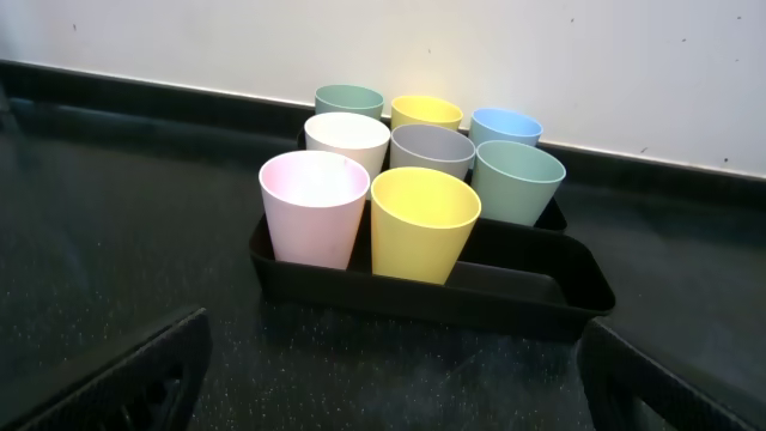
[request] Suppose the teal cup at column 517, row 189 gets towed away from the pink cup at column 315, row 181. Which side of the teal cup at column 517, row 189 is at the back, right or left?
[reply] left
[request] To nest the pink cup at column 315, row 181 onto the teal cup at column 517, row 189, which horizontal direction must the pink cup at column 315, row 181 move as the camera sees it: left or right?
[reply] right
